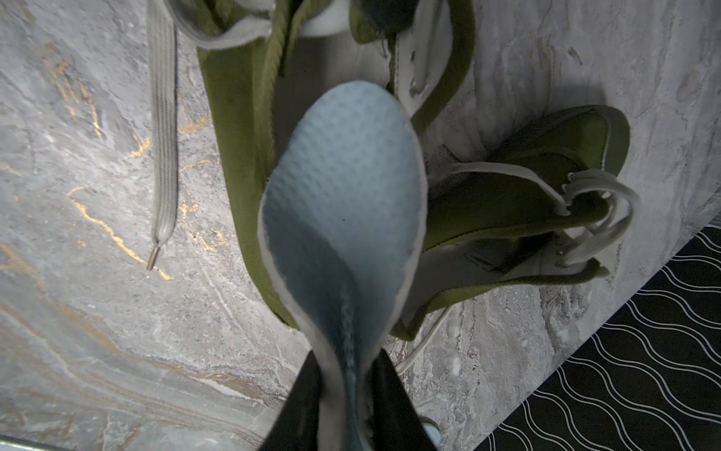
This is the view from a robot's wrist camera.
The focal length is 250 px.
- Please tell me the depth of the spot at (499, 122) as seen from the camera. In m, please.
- 0.219 meters
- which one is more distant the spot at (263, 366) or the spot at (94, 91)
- the spot at (263, 366)
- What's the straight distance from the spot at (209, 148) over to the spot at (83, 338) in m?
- 0.144 meters
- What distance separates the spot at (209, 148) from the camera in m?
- 0.153 meters
